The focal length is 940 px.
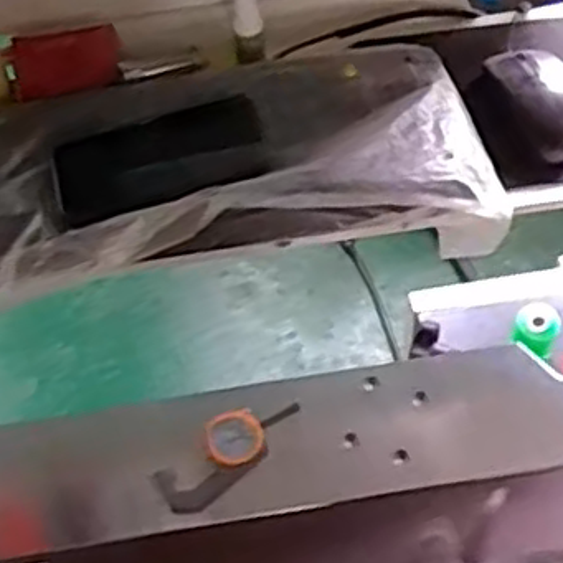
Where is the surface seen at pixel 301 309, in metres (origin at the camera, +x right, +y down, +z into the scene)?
(0.040, 0.057, 1.936)

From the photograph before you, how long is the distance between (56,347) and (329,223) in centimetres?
129.9

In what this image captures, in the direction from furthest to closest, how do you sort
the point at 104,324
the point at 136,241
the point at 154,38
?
1. the point at 104,324
2. the point at 154,38
3. the point at 136,241

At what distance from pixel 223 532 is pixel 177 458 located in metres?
0.06

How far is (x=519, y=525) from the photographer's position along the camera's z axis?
670mm

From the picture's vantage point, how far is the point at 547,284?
1.25 meters

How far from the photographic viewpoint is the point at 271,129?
718mm

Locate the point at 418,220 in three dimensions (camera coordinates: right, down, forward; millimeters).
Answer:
(97, -43, 668)

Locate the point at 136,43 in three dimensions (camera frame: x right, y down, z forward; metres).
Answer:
(-0.126, -0.206, 0.807)

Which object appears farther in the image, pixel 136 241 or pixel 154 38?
pixel 154 38

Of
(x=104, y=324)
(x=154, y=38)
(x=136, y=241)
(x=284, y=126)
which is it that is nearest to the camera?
(x=136, y=241)

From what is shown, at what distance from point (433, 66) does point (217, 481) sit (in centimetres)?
35.8

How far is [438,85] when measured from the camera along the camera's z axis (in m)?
0.71

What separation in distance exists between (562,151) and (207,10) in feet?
1.03

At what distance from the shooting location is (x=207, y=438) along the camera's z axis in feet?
2.36

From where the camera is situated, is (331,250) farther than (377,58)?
Yes

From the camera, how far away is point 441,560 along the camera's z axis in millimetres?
621

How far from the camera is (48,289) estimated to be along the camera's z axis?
2.108 ft

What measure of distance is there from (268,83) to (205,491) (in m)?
0.31

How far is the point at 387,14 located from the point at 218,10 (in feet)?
0.47

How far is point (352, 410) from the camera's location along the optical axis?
0.75 meters

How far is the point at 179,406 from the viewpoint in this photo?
0.75m

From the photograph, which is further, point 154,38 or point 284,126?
point 154,38
